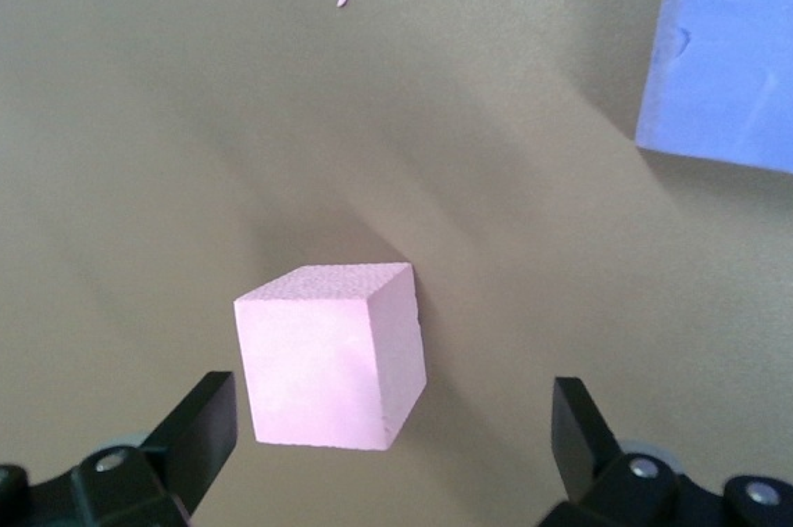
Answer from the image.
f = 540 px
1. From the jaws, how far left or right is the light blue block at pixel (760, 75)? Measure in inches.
Something like 4.3 in right.
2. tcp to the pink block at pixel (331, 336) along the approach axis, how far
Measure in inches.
Around 1.8 in to go.
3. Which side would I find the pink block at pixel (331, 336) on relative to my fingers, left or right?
Looks like left.
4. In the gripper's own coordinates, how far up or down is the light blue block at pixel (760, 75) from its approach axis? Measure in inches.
3.9 in up relative to the gripper axis.
